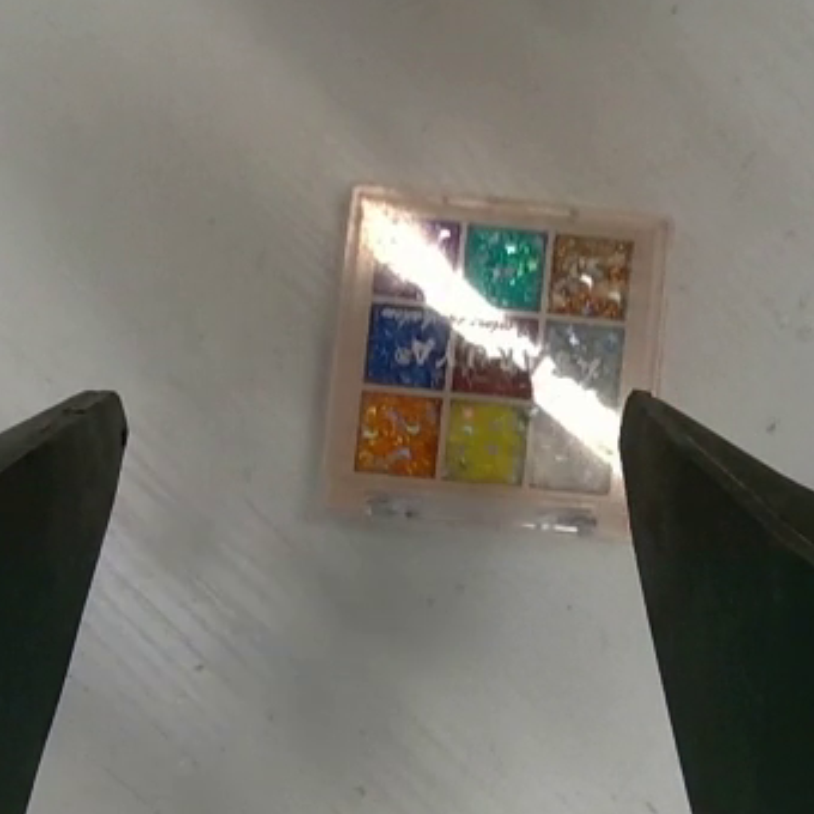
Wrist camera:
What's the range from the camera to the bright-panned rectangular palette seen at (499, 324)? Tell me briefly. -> Looks like 0.208 meters.
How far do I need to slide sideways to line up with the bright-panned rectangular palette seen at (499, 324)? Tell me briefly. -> For the bright-panned rectangular palette seen at (499, 324): 0.026 meters right.
